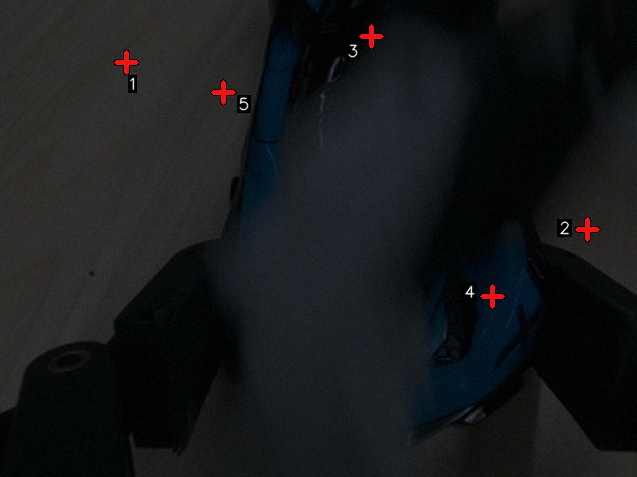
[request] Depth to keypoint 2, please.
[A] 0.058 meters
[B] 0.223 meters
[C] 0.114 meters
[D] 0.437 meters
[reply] C
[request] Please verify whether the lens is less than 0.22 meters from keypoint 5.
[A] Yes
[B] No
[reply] A
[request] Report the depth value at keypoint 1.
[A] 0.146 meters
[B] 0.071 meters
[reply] A
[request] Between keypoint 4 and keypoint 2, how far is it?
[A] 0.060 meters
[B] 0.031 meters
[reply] A
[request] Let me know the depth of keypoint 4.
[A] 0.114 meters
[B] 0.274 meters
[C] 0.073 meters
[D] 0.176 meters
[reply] C
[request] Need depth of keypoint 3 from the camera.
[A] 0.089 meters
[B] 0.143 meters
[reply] A
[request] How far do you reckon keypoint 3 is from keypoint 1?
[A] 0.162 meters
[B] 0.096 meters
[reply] B
